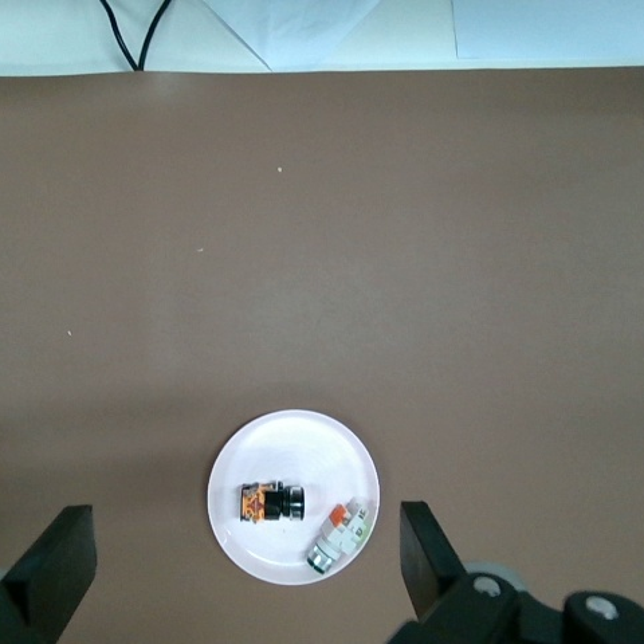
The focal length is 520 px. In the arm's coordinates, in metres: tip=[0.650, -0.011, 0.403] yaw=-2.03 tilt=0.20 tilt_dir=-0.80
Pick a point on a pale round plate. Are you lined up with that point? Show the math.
Pale round plate: pixel (302, 448)
Where the gripper would land: (243, 404)
Error right in the image ≈ 0.064 m
Error up in the image ≈ -0.050 m
Image right, in the arm's axes = (cos(yaw), sin(yaw)) = (cos(-2.03), sin(-2.03)) = (-0.443, -0.896)
Image up, in the arm's axes = (-sin(yaw), cos(yaw)) = (0.896, -0.443)
Move = error right × image right + error up × image up = 0.064 × (-0.443, -0.896) + (-0.050) × (0.896, -0.443) = (-0.073, -0.035) m
Goal = tip + move = (0.650, -0.011) + (-0.073, -0.035) = (0.577, -0.046) m
Distance to move = √((-0.073)² + (-0.035)²) = 0.081 m
Lined up (within 0.02 m)? 0.081 ≥ 0.02, so no
